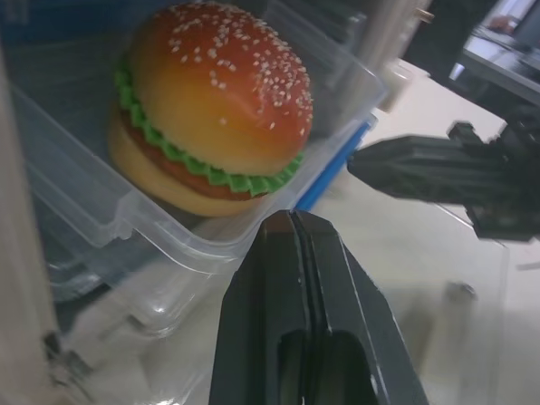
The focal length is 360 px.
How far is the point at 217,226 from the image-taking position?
170 mm

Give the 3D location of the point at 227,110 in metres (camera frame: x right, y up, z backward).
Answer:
(-0.017, 0.037, -0.145)

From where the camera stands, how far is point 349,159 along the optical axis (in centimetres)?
18.3

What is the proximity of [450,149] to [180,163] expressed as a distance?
0.130 m

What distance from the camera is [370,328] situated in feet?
0.196

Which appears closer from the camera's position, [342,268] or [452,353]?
[342,268]

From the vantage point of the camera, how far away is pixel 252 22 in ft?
0.540

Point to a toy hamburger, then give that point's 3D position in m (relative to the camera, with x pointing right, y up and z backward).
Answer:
(216, 99), at (-0.021, 0.042, -0.143)

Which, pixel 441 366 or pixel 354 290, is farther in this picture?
pixel 441 366

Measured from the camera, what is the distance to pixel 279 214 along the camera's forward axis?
8.7 centimetres

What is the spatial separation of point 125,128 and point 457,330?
8.44 inches

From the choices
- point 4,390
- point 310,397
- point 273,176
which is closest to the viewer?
point 310,397

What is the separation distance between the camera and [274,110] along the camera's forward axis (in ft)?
0.504

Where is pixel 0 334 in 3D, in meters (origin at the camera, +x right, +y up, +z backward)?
(-0.074, -0.037, -0.097)

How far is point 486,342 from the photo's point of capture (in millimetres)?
213

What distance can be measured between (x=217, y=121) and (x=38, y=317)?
0.302 feet

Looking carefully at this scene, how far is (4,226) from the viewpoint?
72 mm

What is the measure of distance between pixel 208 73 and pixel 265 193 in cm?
6.1
